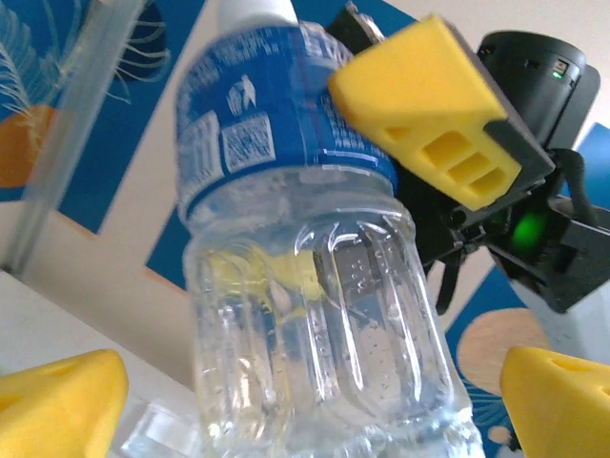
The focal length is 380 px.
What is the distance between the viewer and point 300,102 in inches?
3.36

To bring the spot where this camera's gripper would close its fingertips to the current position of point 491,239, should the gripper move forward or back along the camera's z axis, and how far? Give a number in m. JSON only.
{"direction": "forward", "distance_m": 0.140}

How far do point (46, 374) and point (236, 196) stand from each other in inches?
2.16

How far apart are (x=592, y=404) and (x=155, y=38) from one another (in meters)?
0.751

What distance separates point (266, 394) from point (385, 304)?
0.095 feet

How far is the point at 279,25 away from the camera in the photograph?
0.096 meters

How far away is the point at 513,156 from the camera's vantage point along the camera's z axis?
97 mm

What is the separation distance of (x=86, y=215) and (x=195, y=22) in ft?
1.353

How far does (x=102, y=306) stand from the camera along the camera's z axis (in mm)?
742

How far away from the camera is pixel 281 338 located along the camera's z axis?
0.072m

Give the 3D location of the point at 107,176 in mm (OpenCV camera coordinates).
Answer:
(-374, -99, 703)

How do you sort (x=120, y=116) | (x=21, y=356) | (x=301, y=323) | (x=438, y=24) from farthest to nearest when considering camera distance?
(x=120, y=116), (x=21, y=356), (x=438, y=24), (x=301, y=323)

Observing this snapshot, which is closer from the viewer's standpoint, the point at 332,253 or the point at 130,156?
the point at 332,253

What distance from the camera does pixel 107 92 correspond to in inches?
26.51

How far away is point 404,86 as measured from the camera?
0.283ft

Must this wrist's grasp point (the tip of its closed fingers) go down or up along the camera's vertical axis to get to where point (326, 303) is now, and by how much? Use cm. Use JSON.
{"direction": "up", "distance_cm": 2.0}

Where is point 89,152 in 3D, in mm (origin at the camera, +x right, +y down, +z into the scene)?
(-407, -143, 699)

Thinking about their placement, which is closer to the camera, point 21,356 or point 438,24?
point 438,24

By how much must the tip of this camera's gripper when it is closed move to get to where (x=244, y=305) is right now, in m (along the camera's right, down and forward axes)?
(-0.014, -0.019, -0.019)

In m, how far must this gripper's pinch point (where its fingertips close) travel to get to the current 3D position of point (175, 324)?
0.700

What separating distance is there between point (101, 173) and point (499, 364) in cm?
80.3

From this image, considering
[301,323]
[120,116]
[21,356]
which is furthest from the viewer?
[120,116]

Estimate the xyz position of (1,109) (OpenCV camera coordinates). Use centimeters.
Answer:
(-45.9, -18.0, 56.0)

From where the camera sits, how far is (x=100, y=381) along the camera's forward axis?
0.279ft

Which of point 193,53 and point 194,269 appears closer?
point 194,269

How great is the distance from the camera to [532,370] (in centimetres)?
8.1

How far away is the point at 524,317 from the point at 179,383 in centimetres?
61.7
